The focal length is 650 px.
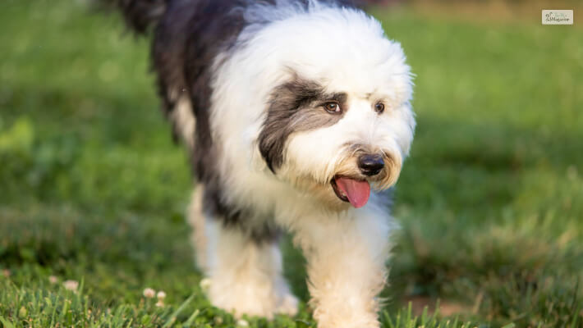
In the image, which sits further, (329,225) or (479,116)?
(479,116)

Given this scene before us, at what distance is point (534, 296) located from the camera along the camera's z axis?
302 centimetres

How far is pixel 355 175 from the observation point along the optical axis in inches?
91.7

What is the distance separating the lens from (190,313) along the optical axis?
284 cm

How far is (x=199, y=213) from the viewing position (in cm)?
393

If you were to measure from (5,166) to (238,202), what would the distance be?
262 cm

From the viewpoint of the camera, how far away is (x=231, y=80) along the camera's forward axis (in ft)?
8.96

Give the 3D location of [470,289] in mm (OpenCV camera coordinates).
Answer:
(921, 646, 3371)

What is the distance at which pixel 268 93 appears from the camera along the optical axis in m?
2.49

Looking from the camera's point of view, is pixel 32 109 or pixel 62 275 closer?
pixel 62 275

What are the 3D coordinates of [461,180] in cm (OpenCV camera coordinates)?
(136, 13, 523)

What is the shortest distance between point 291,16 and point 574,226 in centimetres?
245

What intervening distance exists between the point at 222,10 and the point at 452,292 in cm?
187

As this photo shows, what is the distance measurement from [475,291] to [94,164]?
9.83 ft

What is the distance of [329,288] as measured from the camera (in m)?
2.78

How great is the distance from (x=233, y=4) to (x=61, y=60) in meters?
5.48

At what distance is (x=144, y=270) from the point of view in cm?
357

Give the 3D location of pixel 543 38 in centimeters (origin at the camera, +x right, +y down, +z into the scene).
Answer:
(387, -192, 1004)

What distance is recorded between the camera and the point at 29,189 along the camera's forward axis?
15.1ft

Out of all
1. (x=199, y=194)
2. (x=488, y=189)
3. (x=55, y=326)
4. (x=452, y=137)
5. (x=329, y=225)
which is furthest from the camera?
(x=452, y=137)

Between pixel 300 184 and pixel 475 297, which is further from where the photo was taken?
pixel 475 297

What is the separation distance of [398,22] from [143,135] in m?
6.85

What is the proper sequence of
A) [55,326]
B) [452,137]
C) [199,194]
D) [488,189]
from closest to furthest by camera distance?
[55,326]
[199,194]
[488,189]
[452,137]
